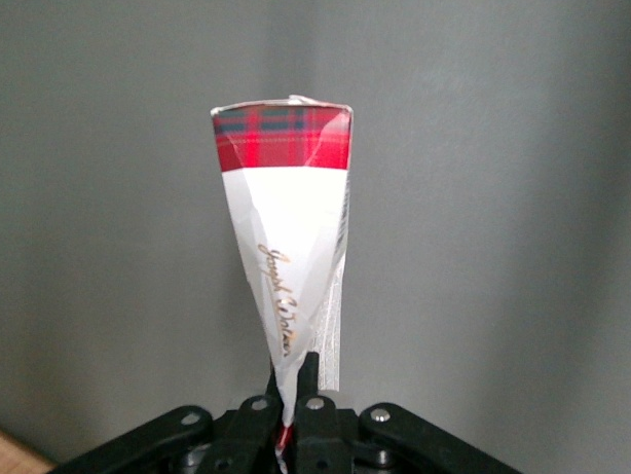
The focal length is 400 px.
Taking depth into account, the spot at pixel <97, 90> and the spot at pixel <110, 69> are 2.6 cm apart.
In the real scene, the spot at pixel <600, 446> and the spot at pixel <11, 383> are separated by 65.2 cm, point to point.
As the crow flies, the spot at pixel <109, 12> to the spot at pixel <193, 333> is 33.5 cm.
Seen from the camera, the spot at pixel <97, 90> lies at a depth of 40.8 cm.
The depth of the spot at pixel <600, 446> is 42.1 cm.
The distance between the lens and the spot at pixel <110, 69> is 40.5 cm.
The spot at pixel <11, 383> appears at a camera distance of 44.8 cm.
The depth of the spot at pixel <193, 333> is 43.1 cm.
